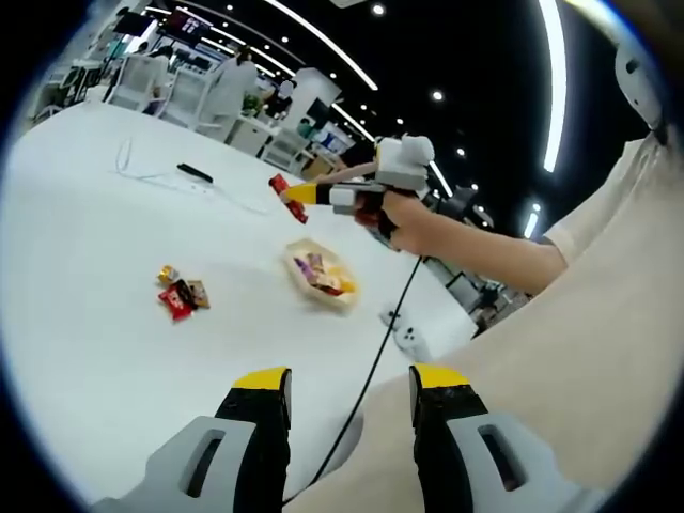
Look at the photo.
The spot at pixel (371, 208) sits 303mm from the camera.
From the look of it, the container at (320, 279) is 491mm from the camera.
Of the red packet at (281, 186) and the spot at pixel (249, 176), the camera is closer to the red packet at (281, 186).
Along the optical axis, the spot at pixel (331, 399) lies beyond the spot at pixel (281, 394) by 200mm.
The spot at pixel (500, 252) lies at roughly 253mm from the camera.
In camera coordinates, the spot at pixel (231, 138) has a depth of 2251mm.
Along the camera's viewing axis, the spot at pixel (475, 299) is 4566mm out.
